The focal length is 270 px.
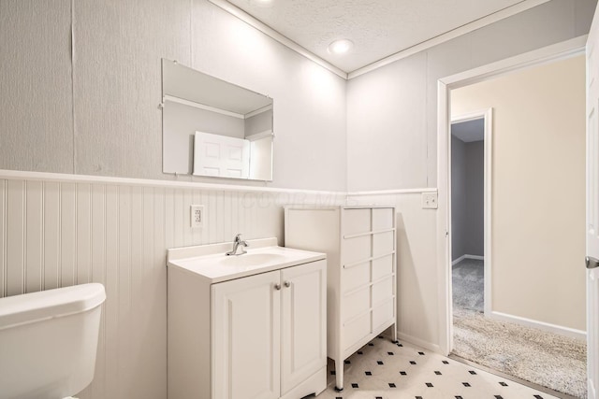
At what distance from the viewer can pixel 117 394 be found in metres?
1.25

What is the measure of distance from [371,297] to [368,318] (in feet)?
0.44

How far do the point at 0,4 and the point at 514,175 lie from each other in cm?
345

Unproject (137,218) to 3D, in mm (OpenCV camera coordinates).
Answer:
(-793, 91, 1326)

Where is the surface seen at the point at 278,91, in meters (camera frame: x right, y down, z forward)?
(-0.15, -0.79, 1.99)

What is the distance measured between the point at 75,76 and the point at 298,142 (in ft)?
4.44

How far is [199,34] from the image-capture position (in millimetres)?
1554

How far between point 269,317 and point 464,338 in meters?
1.77

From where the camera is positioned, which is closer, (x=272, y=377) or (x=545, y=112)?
(x=272, y=377)

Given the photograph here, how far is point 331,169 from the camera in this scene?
2.42 meters

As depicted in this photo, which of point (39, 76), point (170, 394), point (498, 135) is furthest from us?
point (498, 135)

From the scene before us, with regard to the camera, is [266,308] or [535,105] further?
[535,105]

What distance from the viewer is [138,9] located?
1.35m

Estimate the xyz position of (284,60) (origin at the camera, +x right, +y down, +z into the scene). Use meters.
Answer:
(-0.11, -1.04, 2.03)

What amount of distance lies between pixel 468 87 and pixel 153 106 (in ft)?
9.49

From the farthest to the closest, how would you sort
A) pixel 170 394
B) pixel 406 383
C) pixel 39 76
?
1. pixel 406 383
2. pixel 170 394
3. pixel 39 76

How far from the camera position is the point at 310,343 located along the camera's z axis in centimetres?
149

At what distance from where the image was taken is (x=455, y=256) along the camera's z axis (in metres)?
4.75

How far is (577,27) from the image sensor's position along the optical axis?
5.01ft

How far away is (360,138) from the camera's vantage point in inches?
97.5

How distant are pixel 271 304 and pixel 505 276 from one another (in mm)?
2355

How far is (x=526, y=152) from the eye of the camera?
7.93ft

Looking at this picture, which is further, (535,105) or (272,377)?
(535,105)
